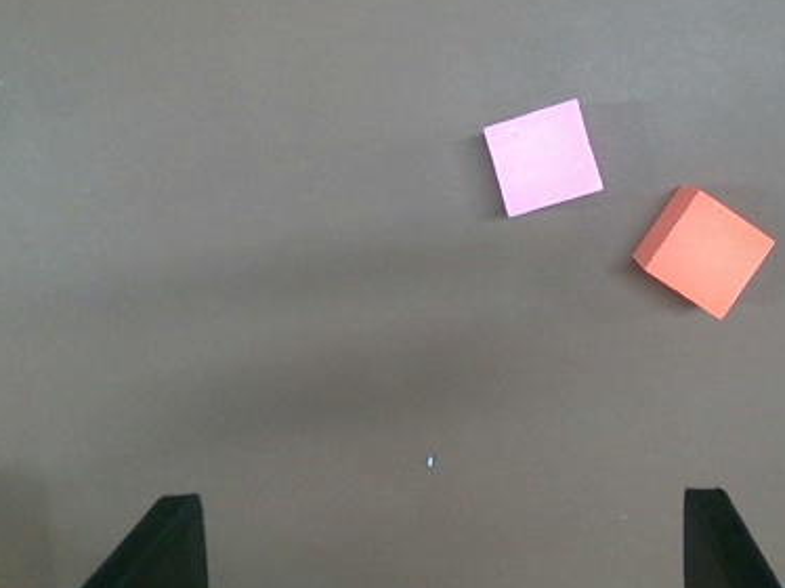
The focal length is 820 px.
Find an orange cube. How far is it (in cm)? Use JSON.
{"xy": [704, 248], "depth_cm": 51.6}
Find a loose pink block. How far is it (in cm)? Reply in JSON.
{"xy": [540, 156], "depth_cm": 51.6}
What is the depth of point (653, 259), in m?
0.519
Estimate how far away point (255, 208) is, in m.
0.582
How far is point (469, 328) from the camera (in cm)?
58.4
